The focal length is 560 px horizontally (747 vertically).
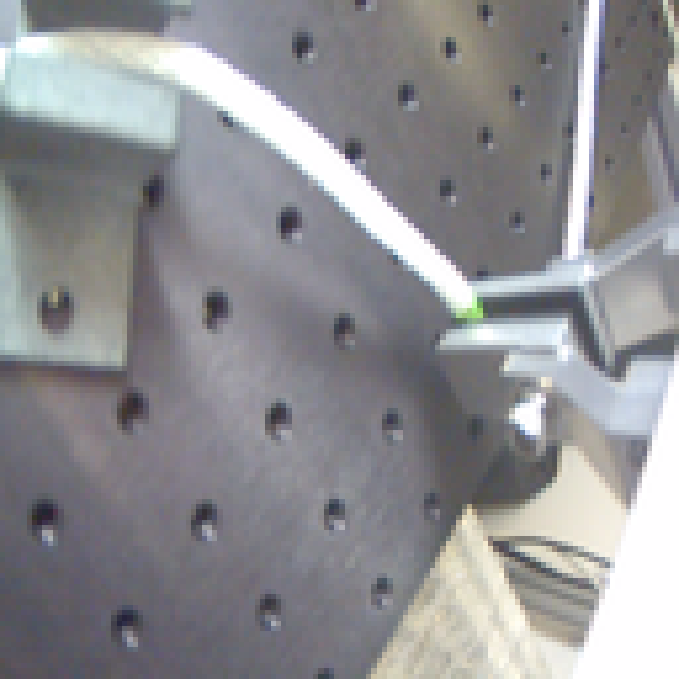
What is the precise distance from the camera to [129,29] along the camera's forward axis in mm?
92

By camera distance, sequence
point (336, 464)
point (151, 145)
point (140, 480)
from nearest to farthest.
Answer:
1. point (151, 145)
2. point (140, 480)
3. point (336, 464)

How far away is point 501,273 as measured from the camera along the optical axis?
0.598 ft

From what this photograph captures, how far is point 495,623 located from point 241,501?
32.8 cm

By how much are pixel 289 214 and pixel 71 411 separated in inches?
2.55

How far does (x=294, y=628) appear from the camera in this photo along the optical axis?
0.134 meters

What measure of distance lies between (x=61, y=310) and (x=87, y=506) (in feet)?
0.101

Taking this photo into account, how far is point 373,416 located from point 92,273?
0.258 ft

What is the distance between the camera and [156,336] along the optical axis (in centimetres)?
11.4

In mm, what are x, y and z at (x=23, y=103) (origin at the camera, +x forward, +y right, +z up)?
(72, -48, 27)

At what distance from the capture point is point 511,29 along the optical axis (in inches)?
7.44

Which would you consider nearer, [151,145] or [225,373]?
[151,145]

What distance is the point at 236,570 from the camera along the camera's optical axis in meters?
0.125

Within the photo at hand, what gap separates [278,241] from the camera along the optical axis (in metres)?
0.132

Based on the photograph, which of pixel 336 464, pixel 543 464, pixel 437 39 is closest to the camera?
pixel 336 464

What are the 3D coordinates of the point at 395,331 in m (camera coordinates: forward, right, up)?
(0.154, 0.014, 0.003)

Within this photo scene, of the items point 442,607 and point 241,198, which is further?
point 442,607

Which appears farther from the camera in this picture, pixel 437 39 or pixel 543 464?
pixel 543 464

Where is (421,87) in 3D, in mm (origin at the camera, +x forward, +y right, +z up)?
(160, 23, 58)

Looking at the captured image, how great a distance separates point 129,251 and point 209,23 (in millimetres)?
46

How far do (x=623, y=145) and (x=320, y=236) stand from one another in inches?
7.29

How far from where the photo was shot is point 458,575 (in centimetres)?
36.3

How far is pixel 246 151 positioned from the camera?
12.7 centimetres
